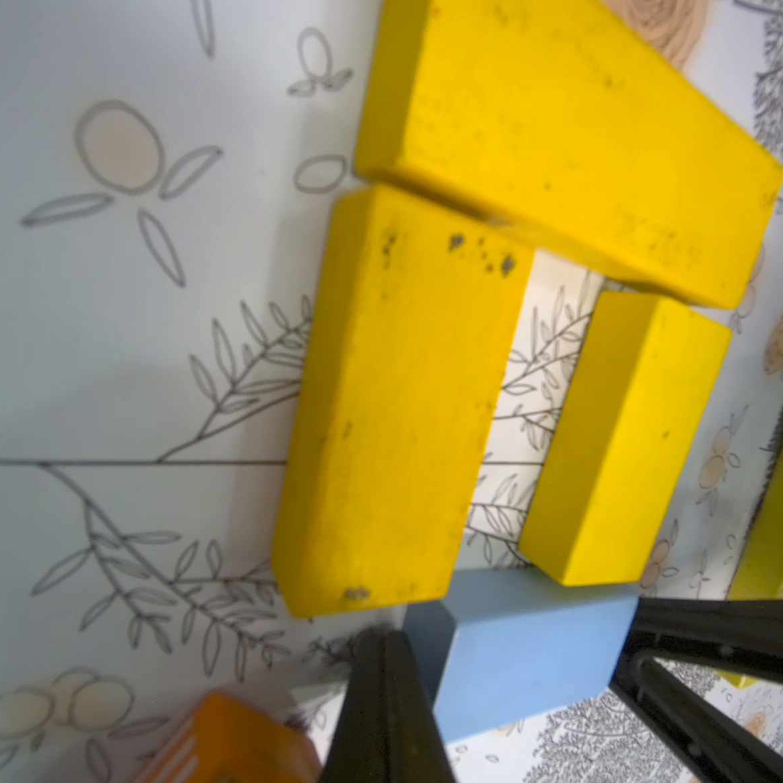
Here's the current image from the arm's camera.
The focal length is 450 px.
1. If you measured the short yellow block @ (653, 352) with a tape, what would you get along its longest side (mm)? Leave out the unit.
59
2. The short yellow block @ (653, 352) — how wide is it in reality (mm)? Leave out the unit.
31
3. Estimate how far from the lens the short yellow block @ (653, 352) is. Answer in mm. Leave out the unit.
91
